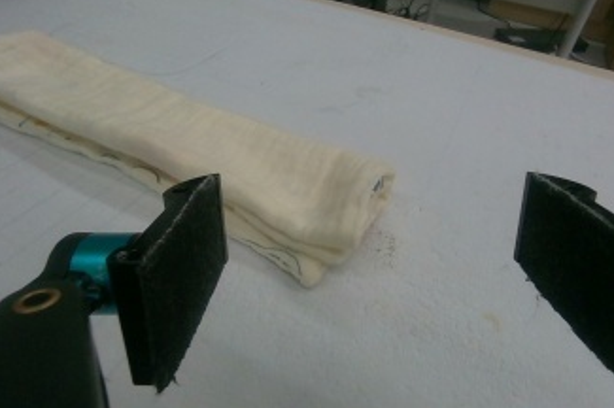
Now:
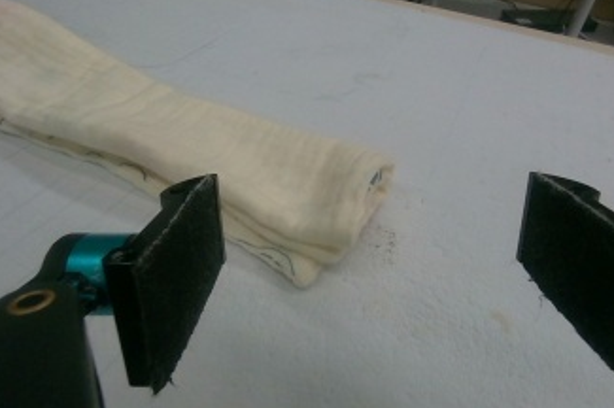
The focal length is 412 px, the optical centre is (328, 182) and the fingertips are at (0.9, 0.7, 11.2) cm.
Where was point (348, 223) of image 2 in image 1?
[352, 227]
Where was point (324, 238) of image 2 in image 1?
[329, 241]
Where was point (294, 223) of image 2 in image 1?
[302, 227]
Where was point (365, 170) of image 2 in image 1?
[368, 178]
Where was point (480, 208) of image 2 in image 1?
[475, 217]
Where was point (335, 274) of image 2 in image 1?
[339, 275]
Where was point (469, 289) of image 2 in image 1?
[464, 292]
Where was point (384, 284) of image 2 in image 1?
[384, 285]
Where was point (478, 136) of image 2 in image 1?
[473, 150]
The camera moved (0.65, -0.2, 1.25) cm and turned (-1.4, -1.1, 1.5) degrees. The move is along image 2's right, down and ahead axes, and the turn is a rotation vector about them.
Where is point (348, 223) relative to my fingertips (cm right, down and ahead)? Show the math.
Same point in image 1: (352, 227)
Lens distortion: small
Corrected for the turn = (352, 227) rotated by (1.4, 1.1, -1.5) degrees = (361, 216)
Disparity in x = 361 - 348 = 13 px
Pixels from centre = 361 - 328 = 33 px
Depth = (focal length * move right - pixels from centre * move ahead) / disparity = (412 * 0.65 - 33 * 1.25) / 13 = (267.8 - 41.25) / 13 = 226.55 / 13 = 17.4 cm
Right of the camera = (x - centre x) * depth / focal length = (348 - 328) * 17.4 / 412 = 0.8 cm
Down from the camera = (y - centre y) * depth / focal length = (223 - 182) * 17.4 / 412 = 1.7 cm
From the fingertips = (right, down, depth) - fingertips = (0.8, 1.7, 17.4) - (0.9, 0.7, 11.2) = (-0.1, 1.0, 6.2) cm
If I closed now, would that point be between the fingertips? no
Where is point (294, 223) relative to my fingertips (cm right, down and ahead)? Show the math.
Same point in image 1: (302, 227)
Lens distortion: small
Corrected for the turn = (302, 227) rotated by (1.4, 1.1, -1.5) degrees = (311, 217)
Disparity in x = 311 - 294 = 17 px
Pixels from centre = 311 - 328 = -17 px
Depth = (focal length * move right - pixels from centre * move ahead) / disparity = (412 * 0.65 - (-17) * 1.25) / 17 = (267.8 - (-21.25)) / 17 = 289.05 / 17 = 17.0 cm
Right of the camera = (x - centre x) * depth / focal length = (294 - 328) * 17.0 / 412 = -1.4 cm
Down from the camera = (y - centre y) * depth / focal length = (223 - 182) * 17.0 / 412 = 1.7 cm
From the fingertips = (right, down, depth) - fingertips = (-1.4, 1.7, 17.0) - (0.9, 0.7, 11.2) = (-2.3, 1.0, 5.8) cm
If I closed now, would that point be between the fingertips? no
